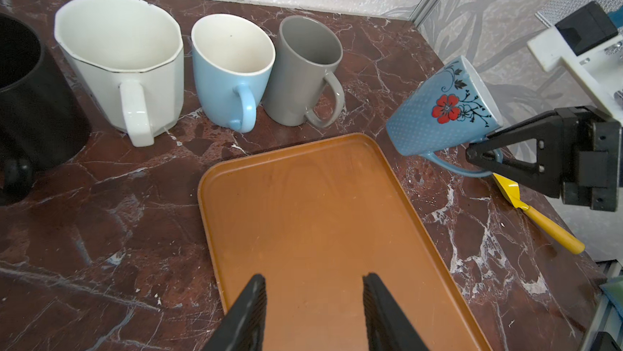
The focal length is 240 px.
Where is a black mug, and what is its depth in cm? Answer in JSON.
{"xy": [29, 122], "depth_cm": 18.4}
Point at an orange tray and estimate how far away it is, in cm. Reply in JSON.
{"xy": [310, 217], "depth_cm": 29.9}
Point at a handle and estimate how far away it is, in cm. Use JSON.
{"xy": [322, 123], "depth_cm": 32.9}
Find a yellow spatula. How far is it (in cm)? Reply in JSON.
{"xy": [560, 235], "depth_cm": 44.4}
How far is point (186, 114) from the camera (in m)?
0.306
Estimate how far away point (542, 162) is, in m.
0.219
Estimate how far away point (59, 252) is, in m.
0.203
